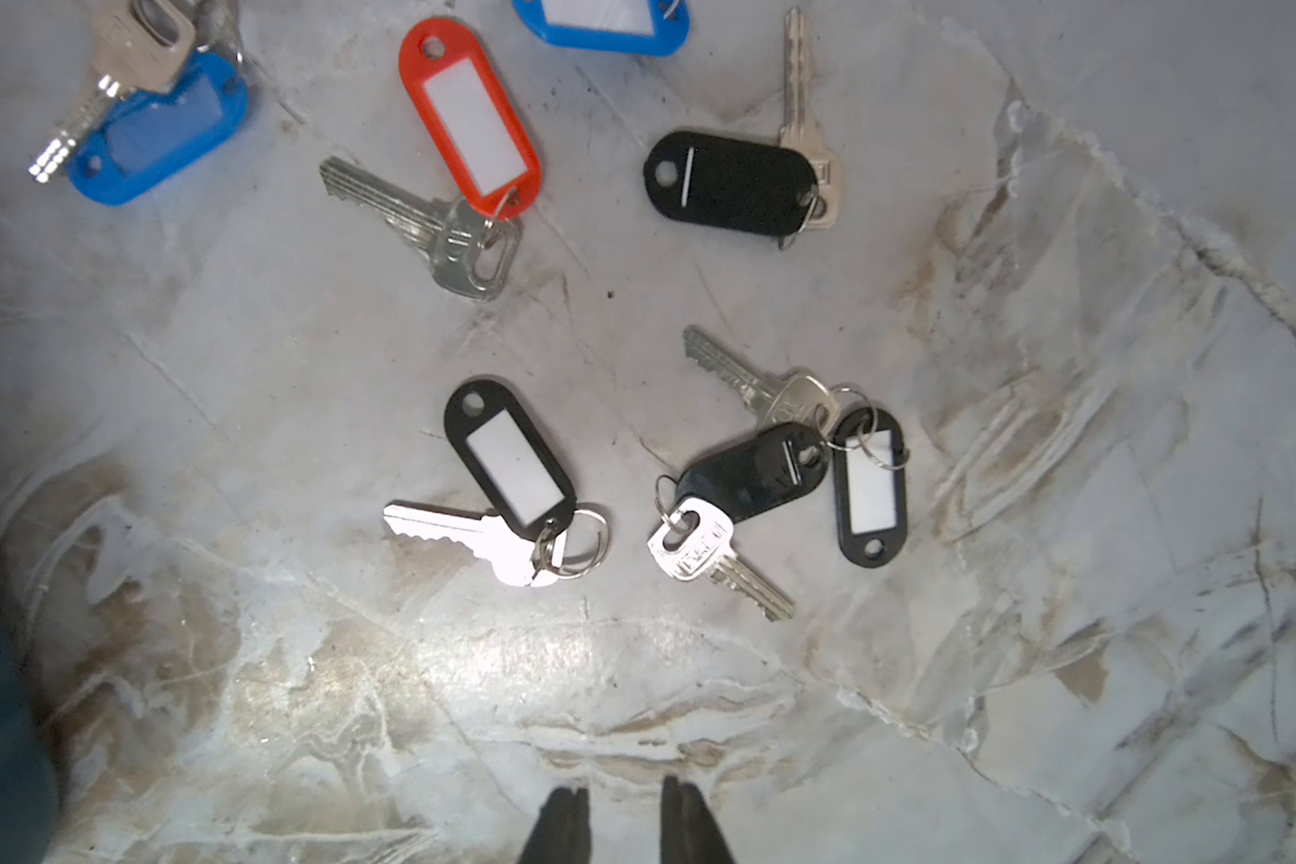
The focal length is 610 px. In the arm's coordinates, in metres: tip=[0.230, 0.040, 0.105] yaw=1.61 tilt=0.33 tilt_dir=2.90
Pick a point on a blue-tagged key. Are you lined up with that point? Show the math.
Blue-tagged key: at (600, 4)
Spot straight below the gripper: (602, 599)
Gap right in the image ≈ -0.002 m
Gap up in the image ≈ 0.148 m
Image right, in the arm's axes = (cos(yaw), sin(yaw)) = (cos(1.61), sin(1.61)) = (-0.039, 0.999)
Image up, in the arm's axes = (-sin(yaw), cos(yaw)) = (-0.999, -0.039)
Move = gap right × image right + gap up × image up = -0.002 × (-0.039, 0.999) + 0.148 × (-0.999, -0.039) = (-0.148, -0.008) m
Goal = tip + move = (0.230, 0.040) + (-0.148, -0.008) = (0.082, 0.032) m
Distance to move = √((-0.148)² + (-0.008)²) = 0.148 m
Lined up (within 0.02 m)? 0.148 ≥ 0.02, so no
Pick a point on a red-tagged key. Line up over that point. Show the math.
Red-tagged key: at (469, 116)
Spot straight below the gripper: (602, 599)
Gap right in the image ≈ -0.036 m
Gap up in the image ≈ 0.126 m
Image right, in the arm's axes = (cos(yaw), sin(yaw)) = (cos(1.61), sin(1.61)) = (-0.039, 0.999)
Image up, in the arm's axes = (-sin(yaw), cos(yaw)) = (-0.999, -0.039)
Move = gap right × image right + gap up × image up = -0.036 × (-0.039, 0.999) + 0.126 × (-0.999, -0.039) = (-0.124, -0.041) m
Goal = tip + move = (0.230, 0.040) + (-0.124, -0.041) = (0.106, -0.001) m
Distance to move = √((-0.124)² + (-0.041)²) = 0.131 m
Lined up to begin with (within 0.02 m)? 0.131 ≥ 0.02, so no
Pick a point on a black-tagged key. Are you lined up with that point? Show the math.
Black-tagged key: at (733, 184)
Spot straight below the gripper: (602, 599)
Gap right in the image ≈ 0.034 m
Gap up in the image ≈ 0.113 m
Image right, in the arm's axes = (cos(yaw), sin(yaw)) = (cos(1.61), sin(1.61)) = (-0.039, 0.999)
Image up, in the arm's axes = (-sin(yaw), cos(yaw)) = (-0.999, -0.039)
Move = gap right × image right + gap up × image up = 0.034 × (-0.039, 0.999) + 0.113 × (-0.999, -0.039) = (-0.114, 0.030) m
Goal = tip + move = (0.230, 0.040) + (-0.114, 0.030) = (0.116, 0.070) m
Distance to move = √((-0.114)² + 0.030²) = 0.118 m
Lined up (within 0.02 m)? 0.118 ≥ 0.02, so no
